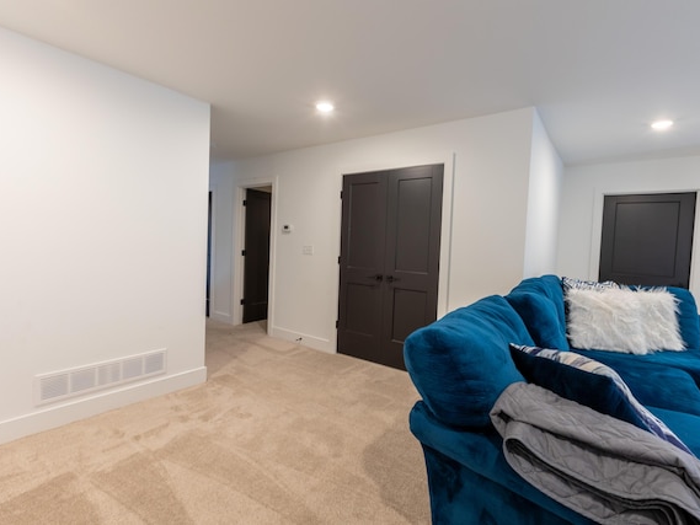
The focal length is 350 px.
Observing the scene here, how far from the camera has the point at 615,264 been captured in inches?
162

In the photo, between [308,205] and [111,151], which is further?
[308,205]

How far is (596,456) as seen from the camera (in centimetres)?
80

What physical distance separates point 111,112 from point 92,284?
1.14m

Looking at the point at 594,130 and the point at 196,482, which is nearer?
the point at 196,482

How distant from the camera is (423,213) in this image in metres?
3.17

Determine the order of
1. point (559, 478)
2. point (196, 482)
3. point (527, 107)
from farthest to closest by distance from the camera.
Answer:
point (527, 107) > point (196, 482) > point (559, 478)

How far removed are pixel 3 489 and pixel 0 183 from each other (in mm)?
1540

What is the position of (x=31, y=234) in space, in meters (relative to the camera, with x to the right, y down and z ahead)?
(-1.83, -0.16, 2.10)

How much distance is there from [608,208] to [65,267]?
5.31 meters

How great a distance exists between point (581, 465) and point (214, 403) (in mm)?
2359

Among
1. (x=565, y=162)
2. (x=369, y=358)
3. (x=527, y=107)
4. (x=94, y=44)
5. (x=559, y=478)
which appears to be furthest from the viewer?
(x=565, y=162)

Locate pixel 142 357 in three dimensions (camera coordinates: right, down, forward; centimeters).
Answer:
(-149, 68, 259)

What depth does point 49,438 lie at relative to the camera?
2.10 metres

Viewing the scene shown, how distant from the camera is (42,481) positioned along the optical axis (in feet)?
5.68

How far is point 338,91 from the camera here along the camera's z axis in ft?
8.29

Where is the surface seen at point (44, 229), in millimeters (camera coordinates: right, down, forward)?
(-1795, -196, 2146)

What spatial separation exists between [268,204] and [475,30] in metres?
3.90

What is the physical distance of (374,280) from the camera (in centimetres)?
351

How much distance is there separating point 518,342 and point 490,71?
5.60ft

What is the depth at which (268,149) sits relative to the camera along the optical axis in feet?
13.6

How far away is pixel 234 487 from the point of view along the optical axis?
168 centimetres

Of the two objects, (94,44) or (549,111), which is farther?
(549,111)
